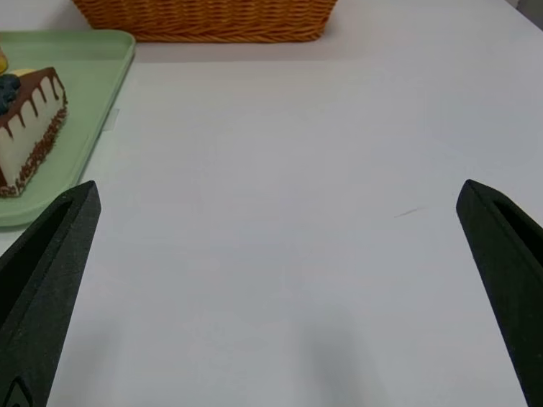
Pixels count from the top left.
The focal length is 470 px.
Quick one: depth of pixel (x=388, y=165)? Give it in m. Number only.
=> 0.306
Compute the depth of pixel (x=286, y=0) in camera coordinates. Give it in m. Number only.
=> 0.415
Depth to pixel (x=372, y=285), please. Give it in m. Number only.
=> 0.231
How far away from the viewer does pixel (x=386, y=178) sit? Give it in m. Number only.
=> 0.295
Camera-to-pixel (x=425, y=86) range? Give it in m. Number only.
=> 0.388
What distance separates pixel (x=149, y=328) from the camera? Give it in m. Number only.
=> 0.207
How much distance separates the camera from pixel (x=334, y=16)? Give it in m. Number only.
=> 0.507
